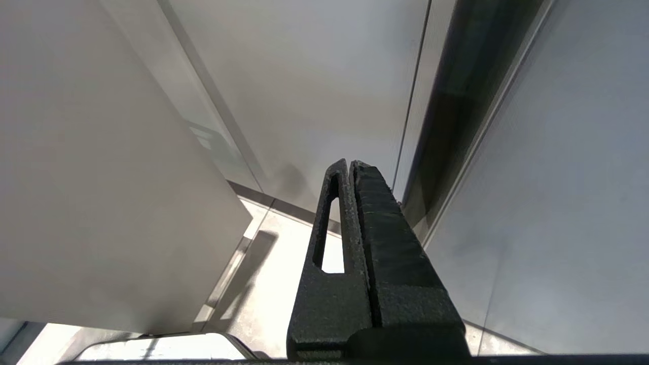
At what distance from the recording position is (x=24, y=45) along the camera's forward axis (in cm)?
28.0

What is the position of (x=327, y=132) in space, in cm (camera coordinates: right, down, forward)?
(0.7, -7.7, 48.2)

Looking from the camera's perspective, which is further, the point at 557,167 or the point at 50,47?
the point at 50,47

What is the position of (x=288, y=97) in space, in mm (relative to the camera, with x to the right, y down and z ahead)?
(-47, -120, 449)

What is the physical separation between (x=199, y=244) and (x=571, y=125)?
0.58 m

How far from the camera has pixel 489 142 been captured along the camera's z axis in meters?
0.25

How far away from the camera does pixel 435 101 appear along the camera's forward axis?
365mm

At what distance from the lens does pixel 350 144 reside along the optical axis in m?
0.48

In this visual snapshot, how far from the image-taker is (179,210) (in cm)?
53.0

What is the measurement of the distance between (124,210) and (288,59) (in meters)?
0.29

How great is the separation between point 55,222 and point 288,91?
0.31 metres

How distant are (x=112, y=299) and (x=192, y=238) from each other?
0.519ft

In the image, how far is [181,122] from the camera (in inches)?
18.54

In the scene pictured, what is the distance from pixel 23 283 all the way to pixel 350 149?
1.362 ft

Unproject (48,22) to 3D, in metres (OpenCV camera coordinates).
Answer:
(-0.244, -0.145, 0.290)

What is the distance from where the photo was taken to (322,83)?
1.311 ft

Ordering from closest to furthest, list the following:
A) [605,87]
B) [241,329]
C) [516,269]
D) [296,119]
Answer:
[605,87]
[516,269]
[296,119]
[241,329]

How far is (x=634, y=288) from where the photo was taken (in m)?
0.31

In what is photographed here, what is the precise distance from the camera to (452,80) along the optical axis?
339mm

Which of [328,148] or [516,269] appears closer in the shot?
[516,269]

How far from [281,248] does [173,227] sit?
34.3 centimetres

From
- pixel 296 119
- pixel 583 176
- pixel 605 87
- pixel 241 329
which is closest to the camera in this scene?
pixel 605 87
